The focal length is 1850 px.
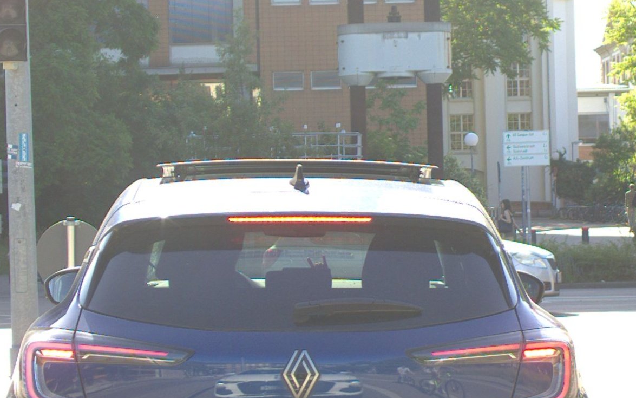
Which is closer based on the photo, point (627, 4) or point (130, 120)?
point (130, 120)

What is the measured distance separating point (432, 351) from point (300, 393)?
41cm

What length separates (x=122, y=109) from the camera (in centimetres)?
6149

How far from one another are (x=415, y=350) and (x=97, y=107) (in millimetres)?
50283

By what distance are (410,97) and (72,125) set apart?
647 inches

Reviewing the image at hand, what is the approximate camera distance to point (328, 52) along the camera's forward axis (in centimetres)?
7961

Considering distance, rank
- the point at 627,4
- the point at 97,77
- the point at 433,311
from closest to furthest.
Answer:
the point at 433,311, the point at 97,77, the point at 627,4

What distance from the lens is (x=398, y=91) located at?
67258mm

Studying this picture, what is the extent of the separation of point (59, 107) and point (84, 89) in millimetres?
875

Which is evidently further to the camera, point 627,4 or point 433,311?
point 627,4

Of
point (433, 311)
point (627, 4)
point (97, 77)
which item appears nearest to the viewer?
point (433, 311)

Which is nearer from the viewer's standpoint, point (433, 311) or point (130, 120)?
point (433, 311)

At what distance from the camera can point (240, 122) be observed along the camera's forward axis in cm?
4112

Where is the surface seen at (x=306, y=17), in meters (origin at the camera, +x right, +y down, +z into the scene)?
(-0.51, -7.71, 79.57)

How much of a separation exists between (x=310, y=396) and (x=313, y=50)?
75125 mm

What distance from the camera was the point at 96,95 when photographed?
5300cm

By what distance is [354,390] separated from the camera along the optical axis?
191 inches

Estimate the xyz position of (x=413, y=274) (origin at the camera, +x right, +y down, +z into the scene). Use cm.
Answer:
(25, 20, 493)

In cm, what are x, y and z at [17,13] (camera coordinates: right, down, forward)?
(-1045, -639, 6481)

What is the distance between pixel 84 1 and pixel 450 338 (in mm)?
50169

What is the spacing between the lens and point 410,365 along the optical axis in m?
4.88

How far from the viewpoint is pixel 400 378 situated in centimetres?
488

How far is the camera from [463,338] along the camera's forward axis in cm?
495
